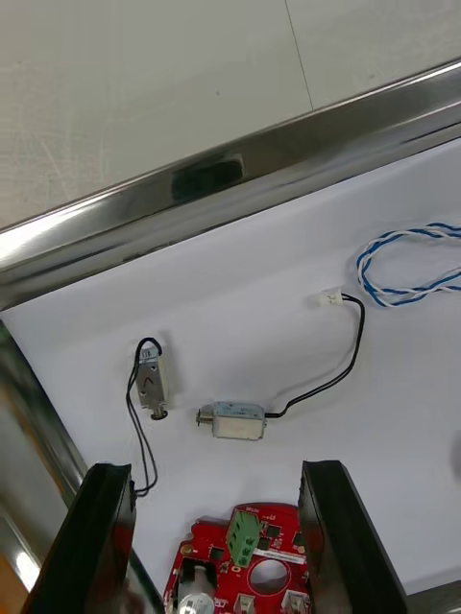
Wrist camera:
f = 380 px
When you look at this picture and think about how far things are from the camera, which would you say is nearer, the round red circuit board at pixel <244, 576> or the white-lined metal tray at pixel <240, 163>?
The white-lined metal tray is closer.
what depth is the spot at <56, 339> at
It's about 14.9 cm away.
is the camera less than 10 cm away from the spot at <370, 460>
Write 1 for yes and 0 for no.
0
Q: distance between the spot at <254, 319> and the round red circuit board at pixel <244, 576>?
Just about 12.6 cm.
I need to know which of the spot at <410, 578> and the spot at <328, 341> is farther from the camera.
The spot at <410, 578> is further.
